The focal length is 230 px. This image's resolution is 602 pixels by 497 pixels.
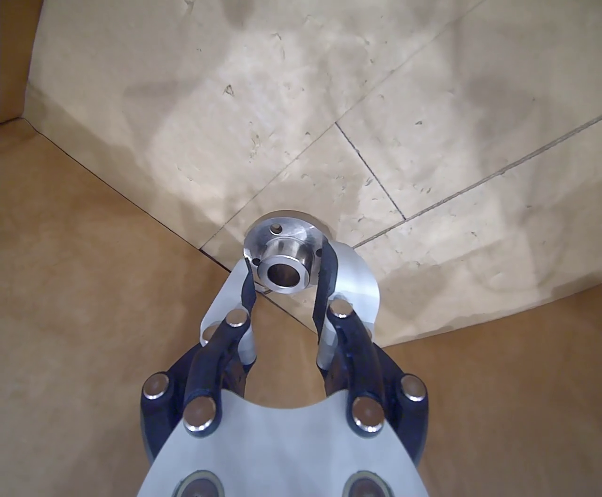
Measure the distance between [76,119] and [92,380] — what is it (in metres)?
0.12

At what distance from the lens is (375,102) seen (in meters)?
0.09

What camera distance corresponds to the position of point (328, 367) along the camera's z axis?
0.281 feet

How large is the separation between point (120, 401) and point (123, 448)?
0.059 feet

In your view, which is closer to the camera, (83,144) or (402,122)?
(402,122)

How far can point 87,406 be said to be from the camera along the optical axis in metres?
0.09

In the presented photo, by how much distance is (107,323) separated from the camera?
0.10 m

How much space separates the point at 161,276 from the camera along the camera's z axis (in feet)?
0.43

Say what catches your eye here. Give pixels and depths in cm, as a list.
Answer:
- metal hub [277, 230]: 12.5 cm

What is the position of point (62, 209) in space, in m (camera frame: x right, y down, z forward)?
(-0.120, -0.018, 0.108)

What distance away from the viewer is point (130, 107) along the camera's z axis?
0.10m

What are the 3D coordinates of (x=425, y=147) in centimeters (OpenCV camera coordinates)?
(5.5, -4.2, 9.7)

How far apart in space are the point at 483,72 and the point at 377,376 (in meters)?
0.11

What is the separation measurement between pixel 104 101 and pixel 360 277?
14.2 cm

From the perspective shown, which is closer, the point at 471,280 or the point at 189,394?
the point at 189,394

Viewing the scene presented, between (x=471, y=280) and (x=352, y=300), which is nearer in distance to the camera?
(x=352, y=300)

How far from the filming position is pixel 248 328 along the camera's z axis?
0.268 feet

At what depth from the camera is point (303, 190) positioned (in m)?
0.12
